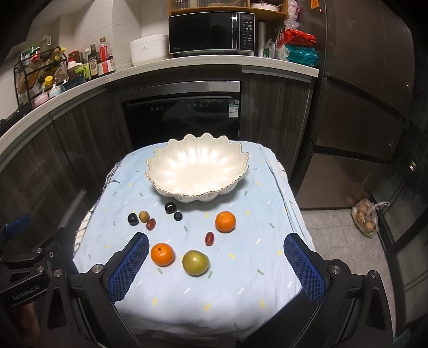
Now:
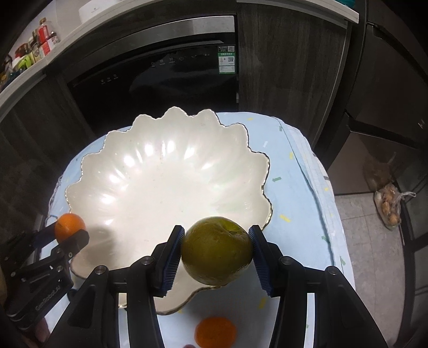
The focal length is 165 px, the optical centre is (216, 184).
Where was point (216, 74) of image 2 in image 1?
[226, 117]
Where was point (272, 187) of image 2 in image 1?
[252, 172]
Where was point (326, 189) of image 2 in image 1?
[282, 175]
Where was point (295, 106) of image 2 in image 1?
[275, 140]
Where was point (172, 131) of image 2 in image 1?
[205, 145]
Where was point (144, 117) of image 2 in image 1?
[190, 136]
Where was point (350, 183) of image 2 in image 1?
[323, 198]
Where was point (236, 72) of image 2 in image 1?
[238, 117]
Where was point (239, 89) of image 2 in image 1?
[240, 128]
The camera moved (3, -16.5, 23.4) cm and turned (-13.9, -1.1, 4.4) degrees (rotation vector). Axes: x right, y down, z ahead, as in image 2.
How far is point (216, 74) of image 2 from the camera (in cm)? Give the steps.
Same point in image 1: (226, 117)
Lens distortion: too large to triangulate
Depth ≈ 37.8 cm
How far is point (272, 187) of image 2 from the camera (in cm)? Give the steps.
Same point in image 1: (252, 172)
Lens distortion: small
Without the rotation = (252, 172) rotated by (13.9, 1.1, -4.4) degrees = (255, 127)
Disparity in y = 127 − 187 = -60 px
Pixels from centre = 127 − 184 = -57 px
Depth = (focal length × move down − pixels from centre × move ahead) ÷ disparity = (165 × (-16.5) − (-57) × 23.4) ÷ (-60) = (-2722.5 − (-1333.8)) ÷ (-60) = -1388.7 ÷ (-60) = 23.1 cm
